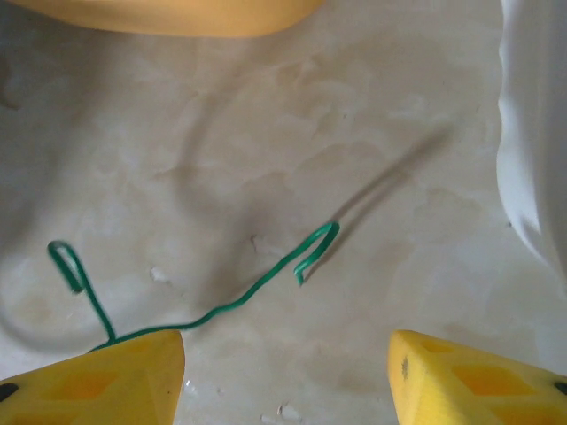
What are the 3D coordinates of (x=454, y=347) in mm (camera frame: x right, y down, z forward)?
(39, 30, 78)

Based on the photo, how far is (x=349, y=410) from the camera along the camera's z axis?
14.0 cm

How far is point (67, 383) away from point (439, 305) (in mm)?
115

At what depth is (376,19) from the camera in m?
0.120

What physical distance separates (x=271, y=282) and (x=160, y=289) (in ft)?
0.172

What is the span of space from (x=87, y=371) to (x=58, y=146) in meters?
0.129

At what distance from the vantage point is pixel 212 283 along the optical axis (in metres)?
0.149

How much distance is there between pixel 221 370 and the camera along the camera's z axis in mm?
153

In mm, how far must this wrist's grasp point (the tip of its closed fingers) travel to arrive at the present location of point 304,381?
60

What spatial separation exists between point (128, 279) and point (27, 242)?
60mm

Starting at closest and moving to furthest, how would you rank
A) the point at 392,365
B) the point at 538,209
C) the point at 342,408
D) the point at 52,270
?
the point at 392,365
the point at 538,209
the point at 342,408
the point at 52,270

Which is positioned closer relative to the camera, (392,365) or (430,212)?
(392,365)

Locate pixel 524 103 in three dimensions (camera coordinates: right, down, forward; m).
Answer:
(0.077, -0.037, 0.111)

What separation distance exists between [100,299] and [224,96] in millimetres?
112

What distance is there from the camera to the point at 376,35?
121 millimetres

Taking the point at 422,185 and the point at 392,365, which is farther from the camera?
the point at 422,185

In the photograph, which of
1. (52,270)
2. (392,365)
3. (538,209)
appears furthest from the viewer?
(52,270)

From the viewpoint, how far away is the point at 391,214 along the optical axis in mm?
127

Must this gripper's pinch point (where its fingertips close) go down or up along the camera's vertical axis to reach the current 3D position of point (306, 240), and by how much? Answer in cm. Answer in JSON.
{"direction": "up", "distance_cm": 2.6}

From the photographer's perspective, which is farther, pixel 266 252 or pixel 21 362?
pixel 21 362

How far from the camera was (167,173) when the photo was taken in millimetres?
148

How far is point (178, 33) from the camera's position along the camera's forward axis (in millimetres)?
136

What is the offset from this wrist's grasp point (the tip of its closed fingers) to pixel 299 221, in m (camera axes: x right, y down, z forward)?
(0.005, -0.033, 0.043)

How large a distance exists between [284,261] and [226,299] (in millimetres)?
32

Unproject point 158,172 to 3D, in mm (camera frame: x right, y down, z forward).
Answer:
(-54, -19, 149)

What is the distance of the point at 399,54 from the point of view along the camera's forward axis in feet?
0.392

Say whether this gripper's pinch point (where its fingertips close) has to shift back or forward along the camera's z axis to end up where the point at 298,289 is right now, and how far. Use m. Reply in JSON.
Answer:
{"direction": "forward", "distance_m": 0.046}
